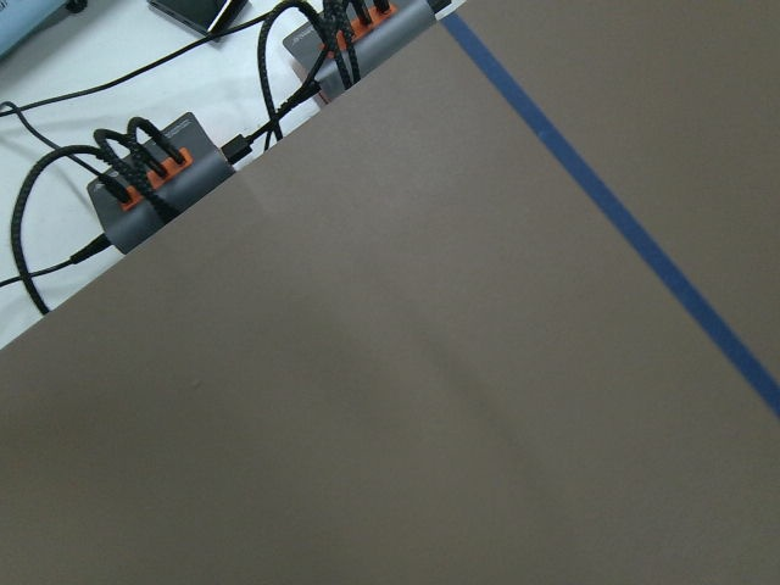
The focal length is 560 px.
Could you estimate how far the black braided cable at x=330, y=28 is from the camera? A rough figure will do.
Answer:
34 centimetres
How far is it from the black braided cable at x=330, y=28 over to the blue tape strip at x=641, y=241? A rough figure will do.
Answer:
22 centimetres
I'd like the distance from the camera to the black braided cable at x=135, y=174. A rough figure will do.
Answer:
34 centimetres
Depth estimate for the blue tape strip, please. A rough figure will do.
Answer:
27 centimetres
